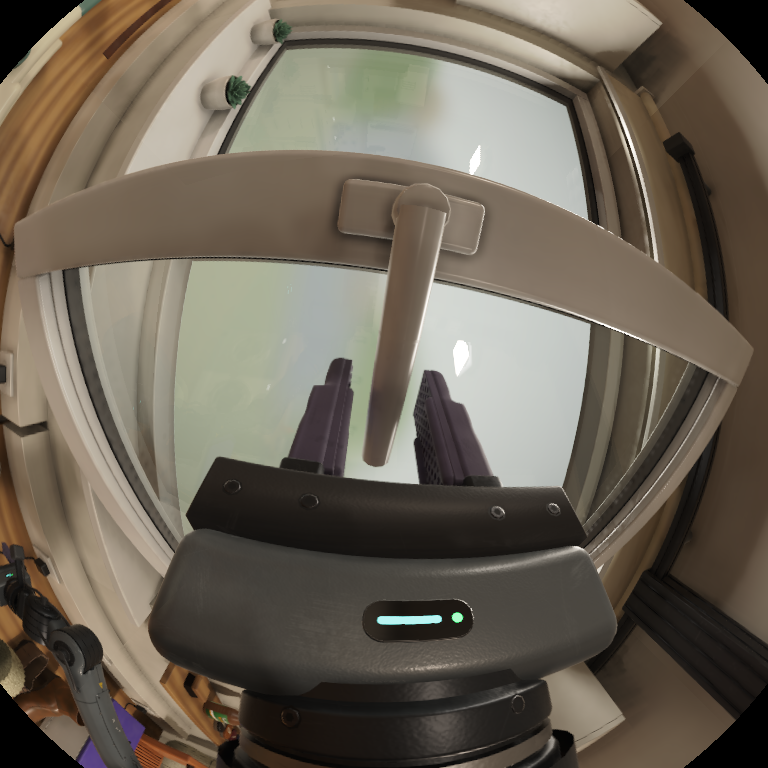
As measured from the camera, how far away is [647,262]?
0.434 ft

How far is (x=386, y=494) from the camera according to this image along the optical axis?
0.06 metres

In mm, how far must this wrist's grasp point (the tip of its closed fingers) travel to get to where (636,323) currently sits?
189

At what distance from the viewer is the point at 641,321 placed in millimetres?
154

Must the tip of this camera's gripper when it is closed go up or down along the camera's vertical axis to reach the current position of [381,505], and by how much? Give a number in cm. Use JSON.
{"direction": "down", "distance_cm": 2.4}

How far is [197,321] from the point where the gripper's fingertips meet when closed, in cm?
50.5

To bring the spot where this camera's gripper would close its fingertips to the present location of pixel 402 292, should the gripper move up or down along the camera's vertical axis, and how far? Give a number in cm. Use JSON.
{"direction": "up", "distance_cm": 3.4}

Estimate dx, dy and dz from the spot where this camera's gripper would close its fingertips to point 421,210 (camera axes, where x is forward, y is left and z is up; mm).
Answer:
(-67, -12, 60)

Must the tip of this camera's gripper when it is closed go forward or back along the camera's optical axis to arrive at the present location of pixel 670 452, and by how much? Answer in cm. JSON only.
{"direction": "forward", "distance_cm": 11.7}

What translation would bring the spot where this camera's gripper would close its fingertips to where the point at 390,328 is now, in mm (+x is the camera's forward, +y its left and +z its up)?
(-45, -2, 23)

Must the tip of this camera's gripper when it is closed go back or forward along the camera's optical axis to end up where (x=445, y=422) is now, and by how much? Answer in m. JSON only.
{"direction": "back", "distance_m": 0.044}

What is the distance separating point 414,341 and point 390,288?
0.02 meters

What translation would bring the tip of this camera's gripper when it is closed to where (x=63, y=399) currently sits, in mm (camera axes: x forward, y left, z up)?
(29, 352, -15)

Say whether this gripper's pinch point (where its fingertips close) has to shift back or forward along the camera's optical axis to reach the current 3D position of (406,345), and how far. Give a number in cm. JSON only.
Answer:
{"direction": "back", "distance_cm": 4.3}

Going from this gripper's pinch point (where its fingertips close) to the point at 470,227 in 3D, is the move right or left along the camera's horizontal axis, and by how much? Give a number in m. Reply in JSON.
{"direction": "right", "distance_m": 0.041}

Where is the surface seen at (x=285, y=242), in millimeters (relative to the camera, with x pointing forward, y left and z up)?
(135, 51, 74)

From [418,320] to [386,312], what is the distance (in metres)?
0.01

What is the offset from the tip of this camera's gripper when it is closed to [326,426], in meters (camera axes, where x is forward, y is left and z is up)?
(-0.058, 0.019, -0.012)

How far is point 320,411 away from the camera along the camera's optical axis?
10.2cm

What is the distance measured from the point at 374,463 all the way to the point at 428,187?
12.6cm
